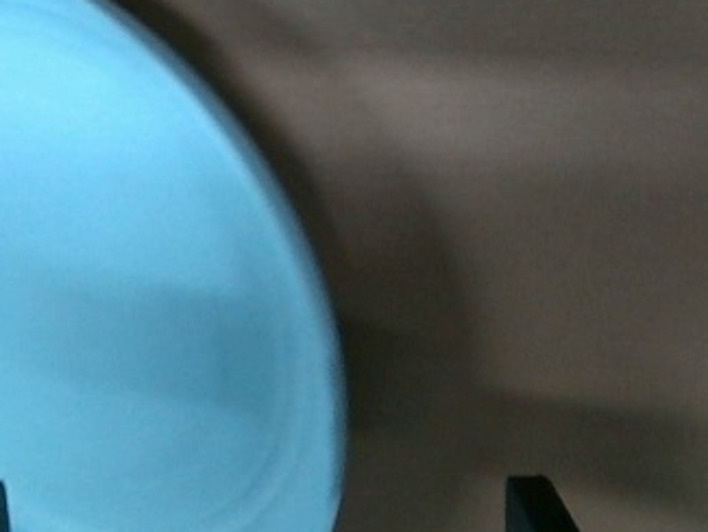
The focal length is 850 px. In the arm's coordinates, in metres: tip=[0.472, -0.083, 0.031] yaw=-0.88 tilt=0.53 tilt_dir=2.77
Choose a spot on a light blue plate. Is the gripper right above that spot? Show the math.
Light blue plate: at (14, 256)
Going straight down, the gripper lands at: (332, 399)
Offset right in the image ≈ -0.095 m
Offset up in the image ≈ 0.015 m
Image right, in the arm's axes = (cos(yaw), sin(yaw)) = (cos(-0.88), sin(-0.88)) = (0.637, -0.771)
Image up, in the arm's axes = (-sin(yaw), cos(yaw)) = (0.771, 0.637)
Move = offset right × image right + offset up × image up = -0.095 × (0.637, -0.771) + 0.015 × (0.771, 0.637) = (-0.049, 0.083) m
New position = tip + move = (0.472, -0.083) + (-0.049, 0.083) = (0.423, 0.000) m
Distance to move = √((-0.049)² + 0.083²) = 0.096 m
Lined up (within 0.02 m)? 0.096 ≥ 0.02, so no
